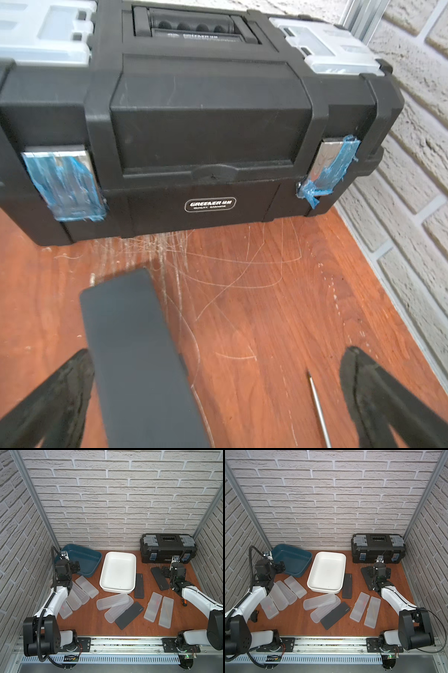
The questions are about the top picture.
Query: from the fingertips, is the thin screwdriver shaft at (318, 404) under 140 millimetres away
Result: no
